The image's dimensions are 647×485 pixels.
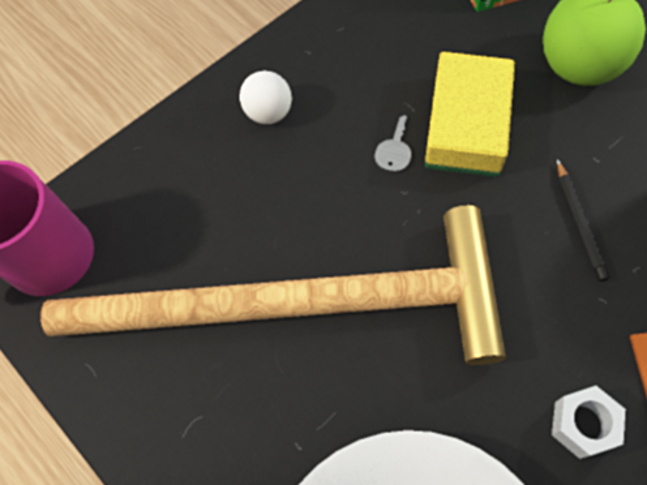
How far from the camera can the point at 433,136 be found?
1.508 feet

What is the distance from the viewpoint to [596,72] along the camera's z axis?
470 mm

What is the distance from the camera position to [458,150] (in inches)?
17.92

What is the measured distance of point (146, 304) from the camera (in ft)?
1.39

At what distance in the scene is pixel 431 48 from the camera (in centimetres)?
53.5

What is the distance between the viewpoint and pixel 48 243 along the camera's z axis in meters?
0.41

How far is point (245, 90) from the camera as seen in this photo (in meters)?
0.48

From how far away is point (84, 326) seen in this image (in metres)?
0.43

